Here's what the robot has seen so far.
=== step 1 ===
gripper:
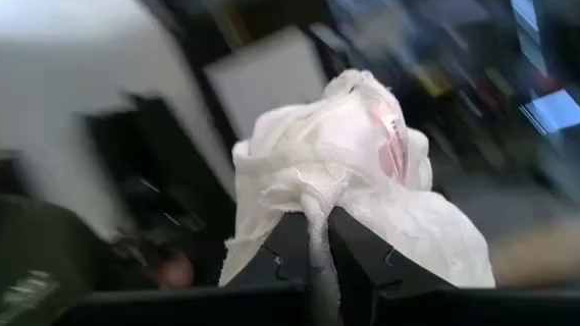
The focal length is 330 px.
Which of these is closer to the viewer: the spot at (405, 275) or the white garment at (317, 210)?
the spot at (405, 275)
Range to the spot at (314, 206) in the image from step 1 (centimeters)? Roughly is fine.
10 cm
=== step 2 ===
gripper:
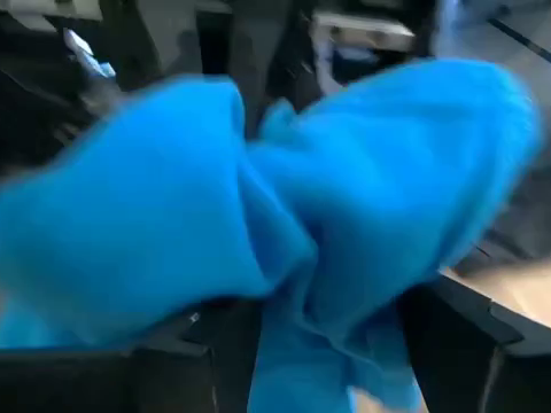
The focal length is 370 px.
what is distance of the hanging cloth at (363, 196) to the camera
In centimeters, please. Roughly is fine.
8 cm
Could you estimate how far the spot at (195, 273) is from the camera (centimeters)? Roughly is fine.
8 cm
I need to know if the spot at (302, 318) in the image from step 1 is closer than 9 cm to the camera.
yes
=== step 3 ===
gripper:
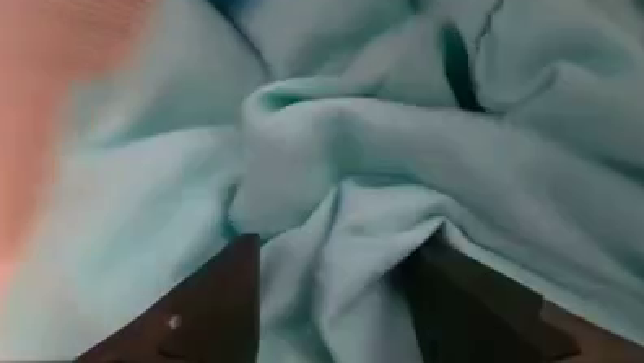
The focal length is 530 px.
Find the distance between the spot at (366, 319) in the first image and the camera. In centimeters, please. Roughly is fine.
6 cm
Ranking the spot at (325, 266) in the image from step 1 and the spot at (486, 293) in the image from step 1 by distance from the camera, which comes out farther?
the spot at (325, 266) in the image from step 1
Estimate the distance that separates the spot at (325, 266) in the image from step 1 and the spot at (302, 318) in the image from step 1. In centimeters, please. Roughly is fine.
6 cm
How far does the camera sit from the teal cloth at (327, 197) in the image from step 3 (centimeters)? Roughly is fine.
11 cm
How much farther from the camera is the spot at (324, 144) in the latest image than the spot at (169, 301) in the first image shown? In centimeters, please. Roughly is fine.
8 cm
